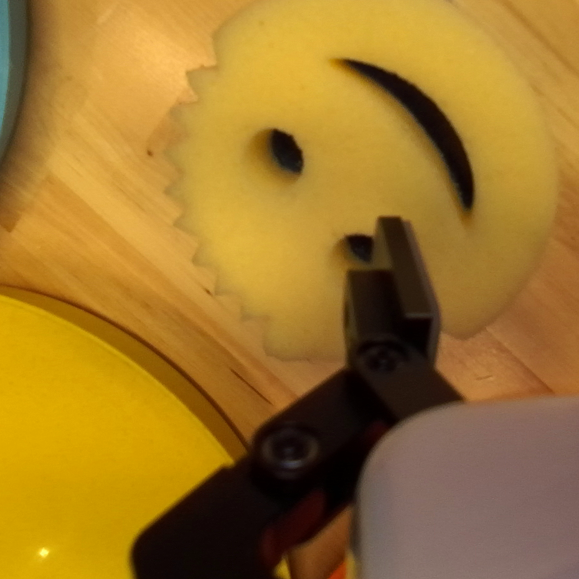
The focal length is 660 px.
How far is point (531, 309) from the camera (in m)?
0.206
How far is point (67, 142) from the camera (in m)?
0.233
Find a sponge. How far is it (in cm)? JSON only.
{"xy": [363, 166], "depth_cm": 16.7}
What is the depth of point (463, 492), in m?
0.069
